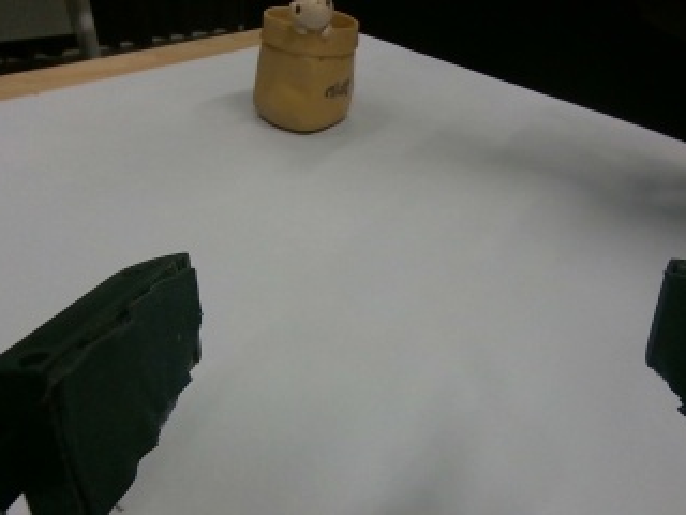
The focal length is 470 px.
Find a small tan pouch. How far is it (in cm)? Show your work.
Location: (305, 71)
Edge pixels: (258, 60), (352, 70)
Size in pixels = √((352 - 258)² + (70 - 60)²) = 95 px
Actual size ≈ 7.2 cm
Distance = focal length × actual size / size in pixels = 470 × 7.2 / 95 = 35.6 cm
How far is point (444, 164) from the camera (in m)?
0.370
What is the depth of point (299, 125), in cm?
36.5
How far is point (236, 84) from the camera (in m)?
0.429
